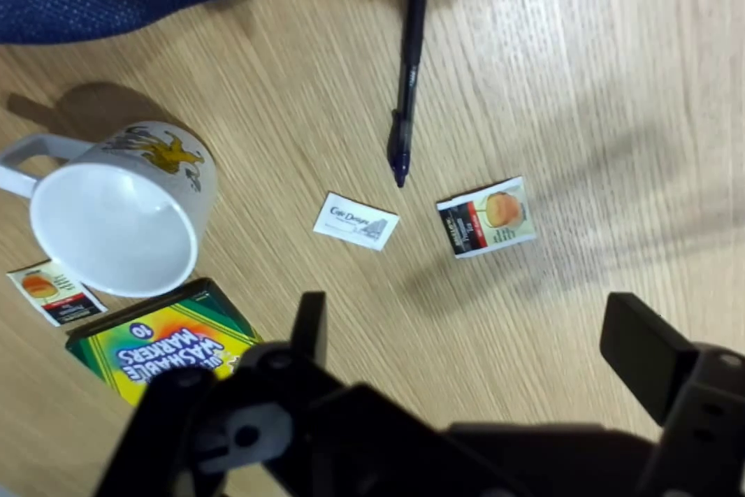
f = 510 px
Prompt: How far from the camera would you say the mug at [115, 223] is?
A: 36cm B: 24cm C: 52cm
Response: A

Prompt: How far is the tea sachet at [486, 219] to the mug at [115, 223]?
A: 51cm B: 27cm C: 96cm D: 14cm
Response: B

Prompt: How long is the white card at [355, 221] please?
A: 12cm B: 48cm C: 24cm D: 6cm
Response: D

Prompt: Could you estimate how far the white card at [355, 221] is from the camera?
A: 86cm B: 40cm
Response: B

